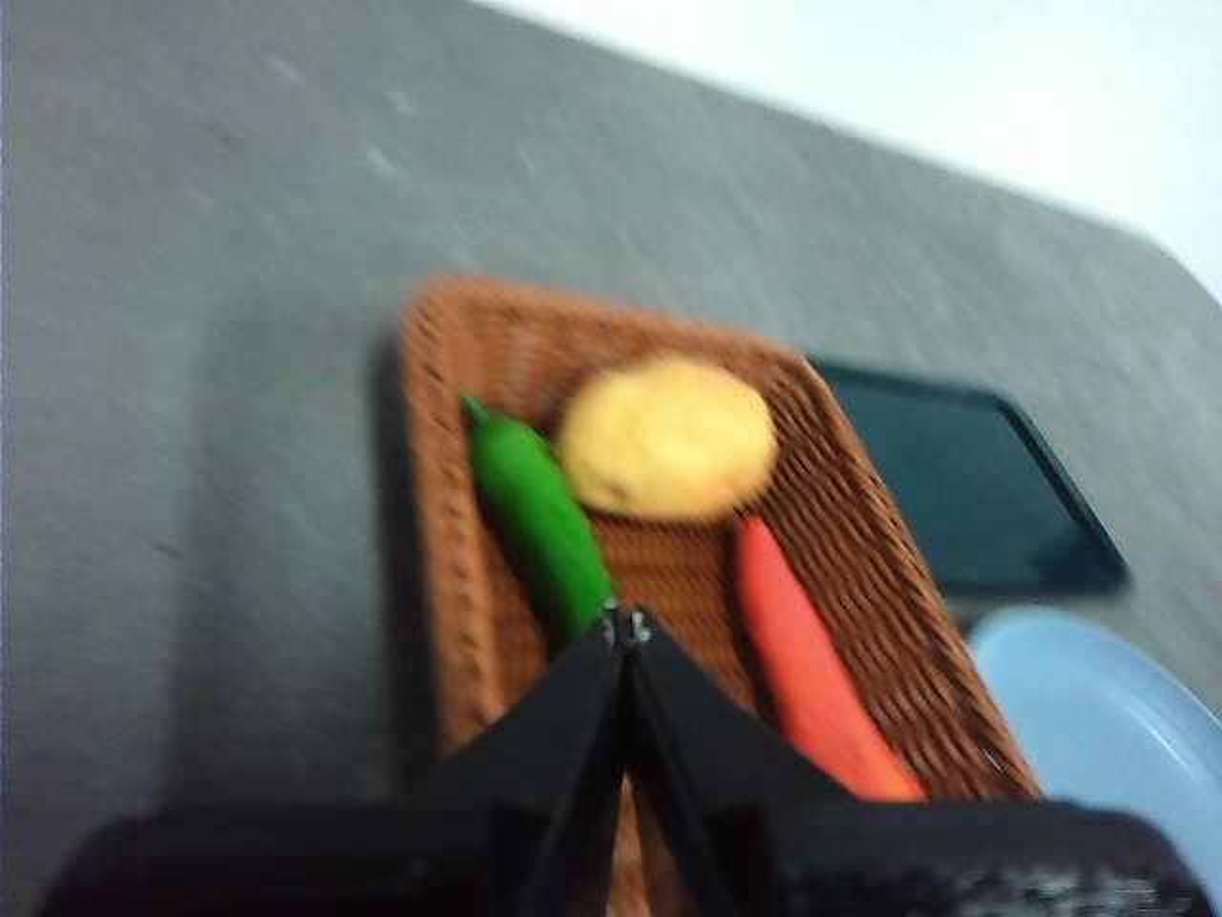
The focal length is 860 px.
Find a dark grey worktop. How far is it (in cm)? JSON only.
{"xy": [212, 383], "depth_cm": 33.1}
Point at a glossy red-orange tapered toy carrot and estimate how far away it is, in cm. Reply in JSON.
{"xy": [812, 671], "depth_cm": 31.0}
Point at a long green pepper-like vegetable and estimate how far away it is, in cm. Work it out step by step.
Location: (539, 522)
Endpoints: (494, 532), (573, 493)
Span in the image = √((573 − 494)² + (532 − 493)²) = 88 px
Physical span ≈ 3.2 cm
Distance from the camera = focal length × physical span ÷ span in the image = 860 × 3.2 ÷ 88 = 31.3 cm
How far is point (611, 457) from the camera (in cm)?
32.1
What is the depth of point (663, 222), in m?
0.57
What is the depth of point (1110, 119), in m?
0.95
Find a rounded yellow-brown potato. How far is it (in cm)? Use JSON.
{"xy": [663, 442], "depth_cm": 31.9}
